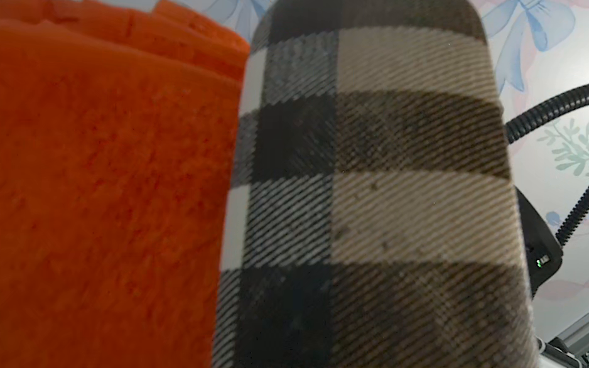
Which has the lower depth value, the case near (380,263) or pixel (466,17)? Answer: the case near (380,263)
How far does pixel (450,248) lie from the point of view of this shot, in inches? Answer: 2.8 inches
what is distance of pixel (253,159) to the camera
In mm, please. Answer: 85 millimeters
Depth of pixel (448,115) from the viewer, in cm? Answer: 7.9 centimeters
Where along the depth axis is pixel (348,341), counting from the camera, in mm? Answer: 67 millimeters
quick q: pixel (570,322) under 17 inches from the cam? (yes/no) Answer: no
